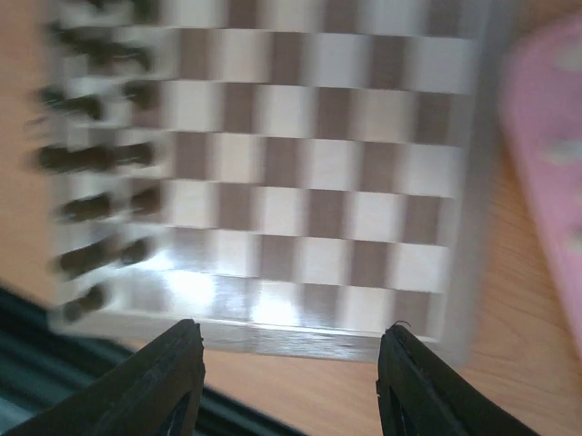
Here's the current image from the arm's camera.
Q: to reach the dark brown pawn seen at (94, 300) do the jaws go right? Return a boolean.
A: false
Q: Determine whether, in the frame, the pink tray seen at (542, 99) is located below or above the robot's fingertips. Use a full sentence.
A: The pink tray seen at (542, 99) appears above the robot's fingertips in the frame.
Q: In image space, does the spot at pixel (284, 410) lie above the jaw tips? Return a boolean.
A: False.
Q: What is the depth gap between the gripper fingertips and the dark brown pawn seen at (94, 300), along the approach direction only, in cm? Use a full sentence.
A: Along the tool axis, the dark brown pawn seen at (94, 300) sits beyond the tool tip by 11.1 centimeters.
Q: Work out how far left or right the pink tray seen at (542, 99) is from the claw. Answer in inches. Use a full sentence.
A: Laterally, the pink tray seen at (542, 99) lies away from the gripper tips by 6.1 inches to the right.
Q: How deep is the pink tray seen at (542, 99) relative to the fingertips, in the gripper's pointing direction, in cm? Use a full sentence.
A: The axial distance from the jaws to the pink tray seen at (542, 99) is 16.5 centimeters.
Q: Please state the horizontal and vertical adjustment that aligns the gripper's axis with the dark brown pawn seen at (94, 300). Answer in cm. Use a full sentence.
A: The sideways and vertical offset from the gripper's axis to the dark brown pawn seen at (94, 300) is 13.2 centimeters to the left and 7.7 centimeters down.
